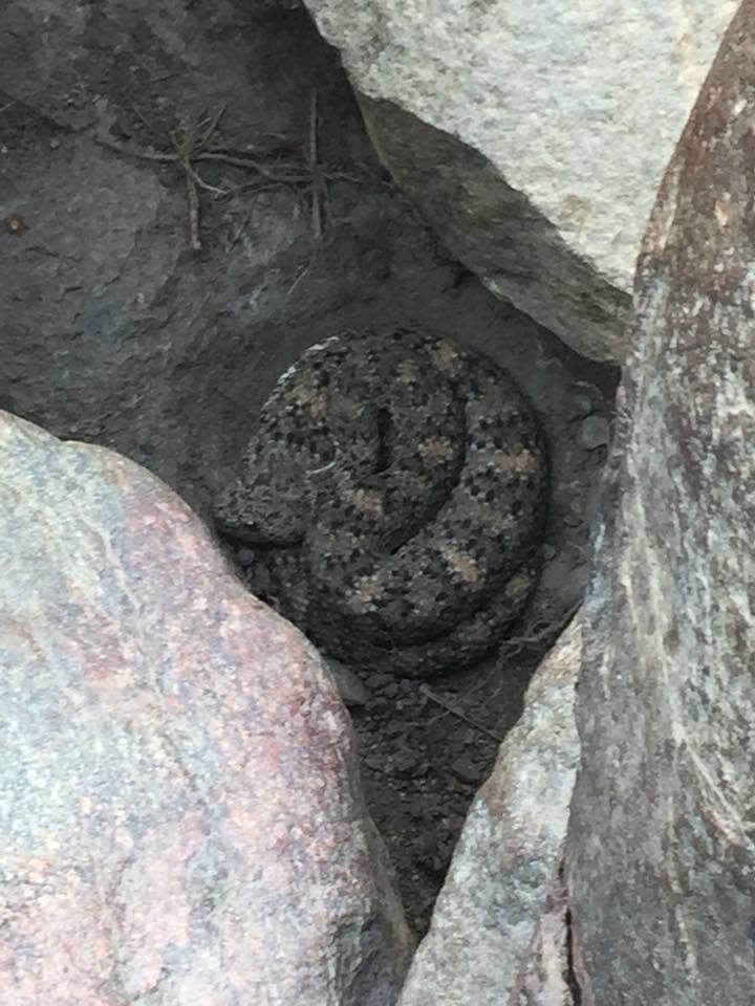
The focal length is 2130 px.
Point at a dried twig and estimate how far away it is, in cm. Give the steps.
Pixel: (243, 162)
Edges: (94, 139), (357, 179)
Size in the image = √((357 - 94)² + (179 - 139)²) = 266 px
True size ≈ 13.0 cm
Distance from the camera = focal length × true size / size in the image = 2130 × 13.0 / 266 = 104.1 cm
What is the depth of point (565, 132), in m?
0.88
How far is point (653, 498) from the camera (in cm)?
67.6
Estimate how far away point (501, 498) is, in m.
1.08
